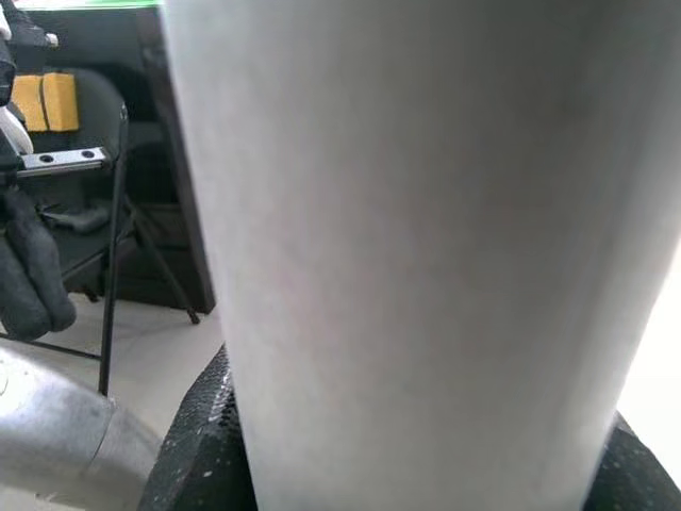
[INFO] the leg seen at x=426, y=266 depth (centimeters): 4.8
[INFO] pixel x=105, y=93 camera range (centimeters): 87.2
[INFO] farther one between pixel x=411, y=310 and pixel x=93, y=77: pixel x=93, y=77
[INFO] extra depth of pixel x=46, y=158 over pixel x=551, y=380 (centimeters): 17.1
